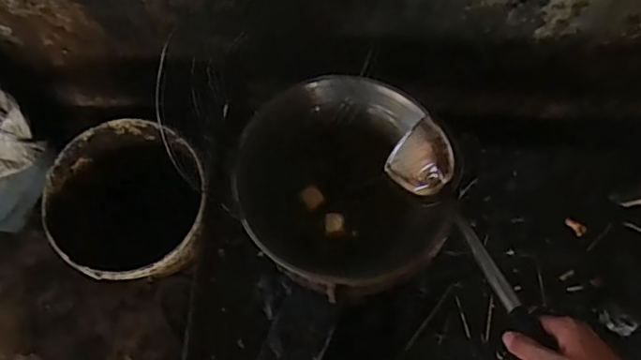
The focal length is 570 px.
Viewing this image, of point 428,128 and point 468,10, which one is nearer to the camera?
point 428,128

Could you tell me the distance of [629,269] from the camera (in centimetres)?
92.5

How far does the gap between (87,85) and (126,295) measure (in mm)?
531

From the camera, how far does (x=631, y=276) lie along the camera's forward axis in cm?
92.4

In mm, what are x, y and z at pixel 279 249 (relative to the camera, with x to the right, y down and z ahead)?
(-53, 90, 733)

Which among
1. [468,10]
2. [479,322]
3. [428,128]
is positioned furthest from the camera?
[468,10]

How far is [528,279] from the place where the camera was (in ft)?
3.03

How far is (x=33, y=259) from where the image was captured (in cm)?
146.5

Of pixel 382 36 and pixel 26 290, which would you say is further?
pixel 26 290

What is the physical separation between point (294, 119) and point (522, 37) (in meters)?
0.57

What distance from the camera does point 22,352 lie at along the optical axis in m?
1.36

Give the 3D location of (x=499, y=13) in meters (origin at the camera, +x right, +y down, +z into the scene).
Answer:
(0.325, -0.301, 1.029)

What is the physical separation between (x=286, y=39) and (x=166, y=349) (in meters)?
0.78

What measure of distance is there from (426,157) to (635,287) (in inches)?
17.81

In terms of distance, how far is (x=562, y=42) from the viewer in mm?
1138

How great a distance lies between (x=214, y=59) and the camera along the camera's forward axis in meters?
1.20

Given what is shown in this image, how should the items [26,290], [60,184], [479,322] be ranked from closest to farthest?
1. [479,322]
2. [60,184]
3. [26,290]

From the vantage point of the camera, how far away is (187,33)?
1.16 m

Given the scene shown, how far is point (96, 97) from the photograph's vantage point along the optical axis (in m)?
1.44

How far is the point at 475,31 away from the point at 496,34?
0.04 m

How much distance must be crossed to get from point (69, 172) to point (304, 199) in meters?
0.61

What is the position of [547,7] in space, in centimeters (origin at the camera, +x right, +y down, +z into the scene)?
(41.0, -31.0, 102.5)

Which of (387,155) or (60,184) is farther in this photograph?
(60,184)
